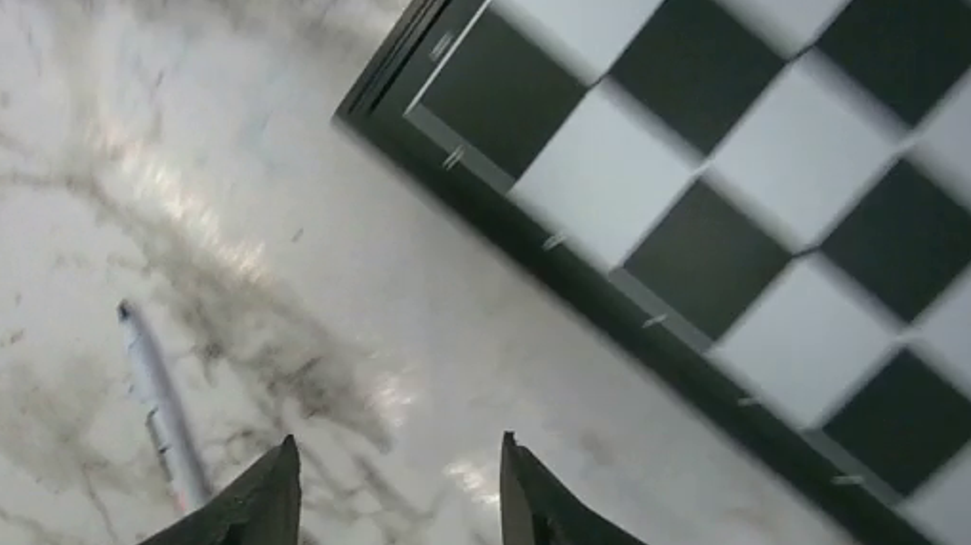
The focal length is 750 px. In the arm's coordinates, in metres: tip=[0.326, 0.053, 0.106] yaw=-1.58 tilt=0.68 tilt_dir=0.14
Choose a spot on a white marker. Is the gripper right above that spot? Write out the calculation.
White marker: at (165, 416)
Spot straight below the gripper: (447, 366)
Offset right in the image ≈ -0.098 m
Offset up in the image ≈ -0.019 m
Image right, in the arm's axes = (cos(yaw), sin(yaw)) = (cos(-1.58), sin(-1.58)) = (-0.009, -1.000)
Image up, in the arm's axes = (-sin(yaw), cos(yaw)) = (1.000, -0.009)
Move = offset right × image right + offset up × image up = -0.098 × (-0.009, -1.000) + (-0.019) × (1.000, -0.009) = (-0.018, 0.098) m
Target = tip + move = (0.326, 0.053) + (-0.018, 0.098) = (0.308, 0.151) m
Length of the move = √((-0.018)² + 0.098²) = 0.100 m
Lined up (within 0.02 m)? 0.100 ≥ 0.02, so no
